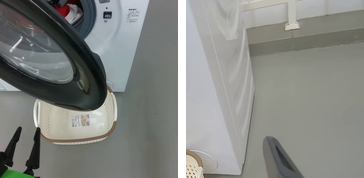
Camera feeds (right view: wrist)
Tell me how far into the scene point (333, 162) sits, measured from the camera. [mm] Somewhere near 556 millimetres.
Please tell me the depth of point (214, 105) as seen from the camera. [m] Maybe 0.369 metres.
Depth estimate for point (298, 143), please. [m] Somewhere near 0.615 metres.
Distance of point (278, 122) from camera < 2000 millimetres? Yes.
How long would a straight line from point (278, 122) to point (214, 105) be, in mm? ~355 millimetres
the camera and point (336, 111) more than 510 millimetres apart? Yes.
